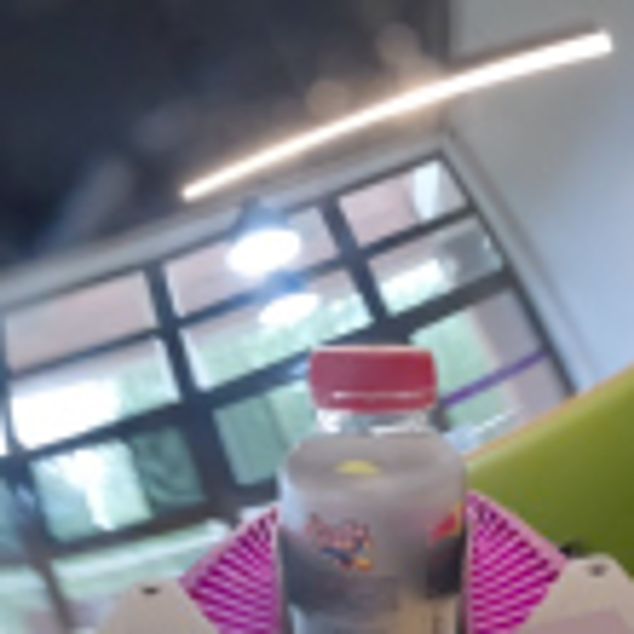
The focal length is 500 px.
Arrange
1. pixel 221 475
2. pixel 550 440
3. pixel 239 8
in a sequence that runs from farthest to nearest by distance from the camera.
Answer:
1. pixel 221 475
2. pixel 239 8
3. pixel 550 440

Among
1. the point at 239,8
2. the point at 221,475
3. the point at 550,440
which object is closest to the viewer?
the point at 550,440

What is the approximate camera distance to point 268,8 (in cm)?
214.4

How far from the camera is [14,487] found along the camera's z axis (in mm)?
2882

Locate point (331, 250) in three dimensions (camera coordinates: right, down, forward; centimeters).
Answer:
(9.4, -45.4, 343.7)

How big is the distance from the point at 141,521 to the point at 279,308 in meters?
1.674

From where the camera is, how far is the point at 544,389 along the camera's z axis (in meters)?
2.974

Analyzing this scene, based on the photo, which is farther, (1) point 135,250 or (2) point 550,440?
(1) point 135,250

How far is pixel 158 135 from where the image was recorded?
2687mm

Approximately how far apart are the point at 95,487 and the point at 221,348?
127.4 centimetres

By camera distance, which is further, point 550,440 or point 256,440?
point 256,440

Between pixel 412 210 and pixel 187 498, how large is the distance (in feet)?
8.142

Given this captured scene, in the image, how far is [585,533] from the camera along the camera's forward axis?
1035 millimetres

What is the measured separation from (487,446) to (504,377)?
78.80 inches

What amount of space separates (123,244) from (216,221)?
0.700 metres

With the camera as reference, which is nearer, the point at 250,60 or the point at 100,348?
the point at 250,60

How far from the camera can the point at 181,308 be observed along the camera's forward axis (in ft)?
11.033

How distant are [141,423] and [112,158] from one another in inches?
65.24

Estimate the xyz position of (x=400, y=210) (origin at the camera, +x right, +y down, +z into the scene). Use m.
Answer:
(0.591, -0.765, 3.522)

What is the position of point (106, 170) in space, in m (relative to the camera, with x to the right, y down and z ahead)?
(-1.292, -0.872, 2.776)

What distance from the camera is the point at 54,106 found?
2235 mm

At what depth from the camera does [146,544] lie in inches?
110.72

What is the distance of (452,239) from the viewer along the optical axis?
3.388 m
